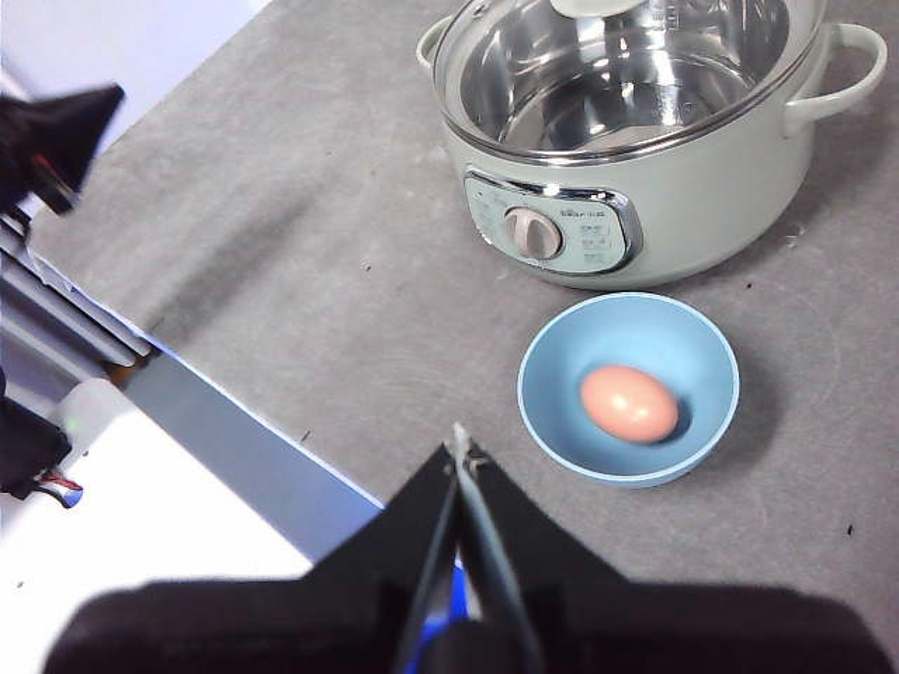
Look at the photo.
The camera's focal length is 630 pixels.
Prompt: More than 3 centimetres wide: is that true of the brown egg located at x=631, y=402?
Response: Yes

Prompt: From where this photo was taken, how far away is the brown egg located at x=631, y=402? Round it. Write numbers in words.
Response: Thirty-seven centimetres

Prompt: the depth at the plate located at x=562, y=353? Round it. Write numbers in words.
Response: Forty centimetres

